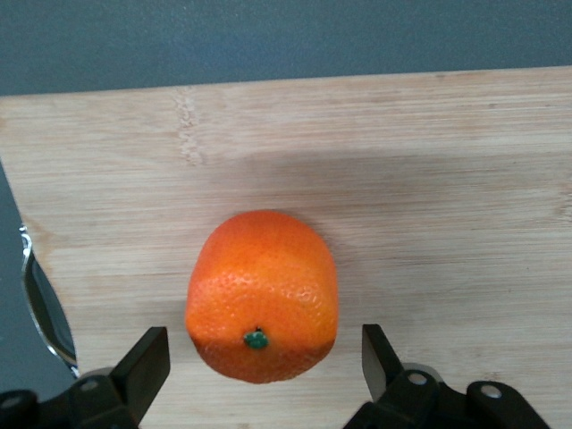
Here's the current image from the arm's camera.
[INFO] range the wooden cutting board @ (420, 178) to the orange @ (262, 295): 3.7 inches
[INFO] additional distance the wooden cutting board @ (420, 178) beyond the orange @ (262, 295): 1.5 inches
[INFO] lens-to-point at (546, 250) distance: 6.9 inches
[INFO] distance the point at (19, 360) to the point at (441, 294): 10.4 inches
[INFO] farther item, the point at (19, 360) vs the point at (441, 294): the point at (19, 360)
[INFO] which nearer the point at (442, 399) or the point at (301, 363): the point at (442, 399)
